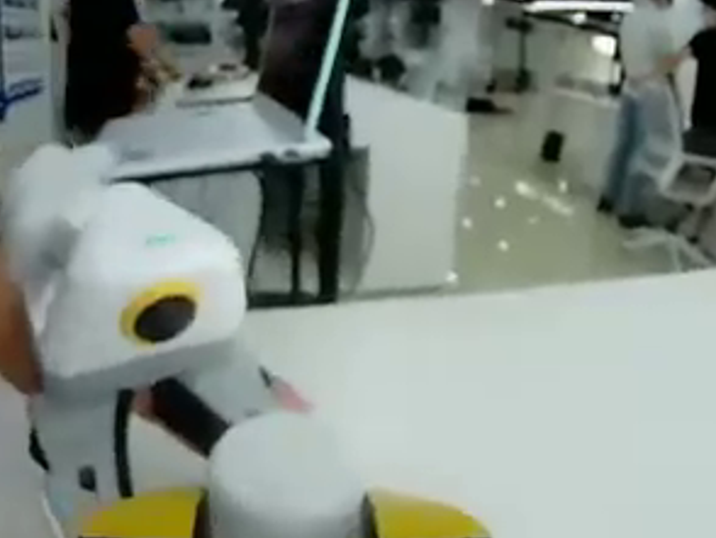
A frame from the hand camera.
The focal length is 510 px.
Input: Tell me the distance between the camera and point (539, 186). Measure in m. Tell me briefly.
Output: The z-distance from the camera to point (539, 186) is 3.948 m.
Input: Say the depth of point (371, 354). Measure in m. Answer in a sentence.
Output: The distance between the camera and point (371, 354) comes out to 0.444 m.
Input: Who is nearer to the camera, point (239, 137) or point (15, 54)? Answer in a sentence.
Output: Measured from the camera, the closer of point (239, 137) and point (15, 54) is point (239, 137).
